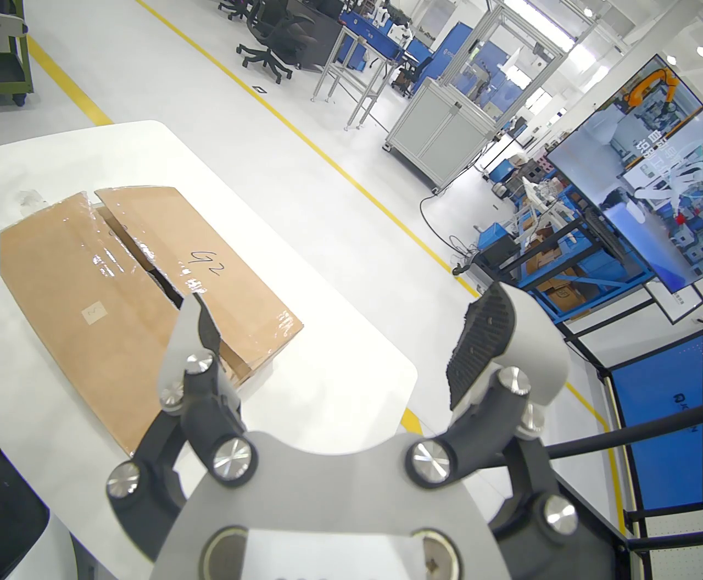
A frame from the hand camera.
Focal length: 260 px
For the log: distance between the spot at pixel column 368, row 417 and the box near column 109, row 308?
47.3 cm
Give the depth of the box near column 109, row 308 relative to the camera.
27.8 cm
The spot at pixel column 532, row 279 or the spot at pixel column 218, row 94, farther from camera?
The spot at pixel column 532, row 279
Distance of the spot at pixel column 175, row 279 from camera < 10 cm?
No
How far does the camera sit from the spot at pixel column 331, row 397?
52.4 cm
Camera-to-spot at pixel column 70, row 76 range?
148.1 cm
